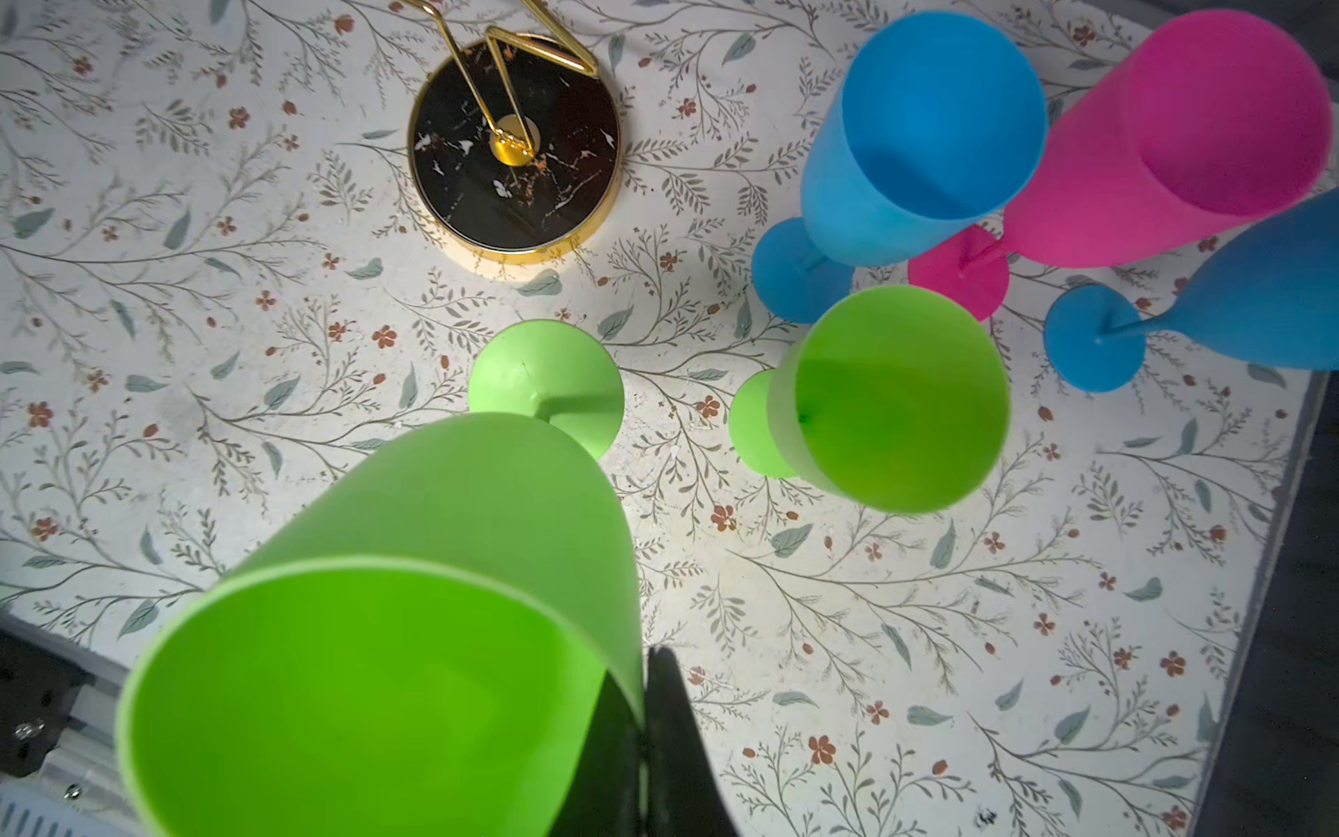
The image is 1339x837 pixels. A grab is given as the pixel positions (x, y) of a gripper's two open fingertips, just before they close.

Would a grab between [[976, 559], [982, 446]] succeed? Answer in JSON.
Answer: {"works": false, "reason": "finger_hits_object"}

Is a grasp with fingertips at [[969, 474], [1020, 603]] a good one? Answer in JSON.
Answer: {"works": false, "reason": "finger_hits_object"}

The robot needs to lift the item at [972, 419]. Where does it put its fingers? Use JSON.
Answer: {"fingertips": [[792, 495], [842, 290]]}

